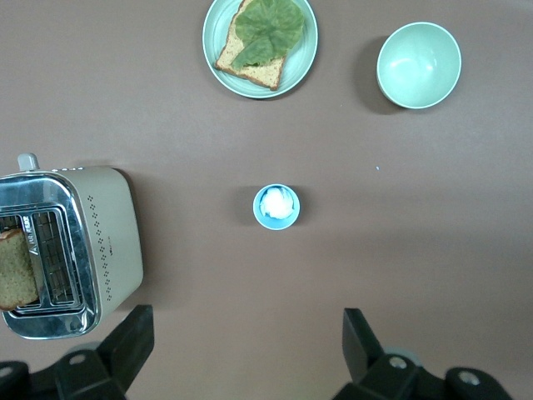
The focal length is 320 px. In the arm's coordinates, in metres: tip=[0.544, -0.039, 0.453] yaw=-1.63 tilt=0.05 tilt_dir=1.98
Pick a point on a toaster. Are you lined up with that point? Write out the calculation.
Toaster: at (75, 212)
Going straight down, the gripper lands at: (273, 211)
Gap right in the image ~ -0.278 m
Gap up in the image ~ 0.022 m
Image right, in the arm's axes = (cos(yaw), sin(yaw)) = (cos(-1.63), sin(-1.63)) = (-0.059, -0.998)
Image up, in the arm's axes = (-sin(yaw), cos(yaw)) = (0.998, -0.059)
Move = gap right * image right + gap up * image up = -0.278 * (-0.059, -0.998) + 0.022 * (0.998, -0.059) = (0.038, 0.276) m
Goal = tip + move = (0.544, -0.039) + (0.038, 0.276) = (0.582, 0.237) m
Distance to move = sqrt(0.038**2 + 0.276**2) = 0.279 m
Lined up (within 0.02 m)? 0.279 >= 0.02, so no
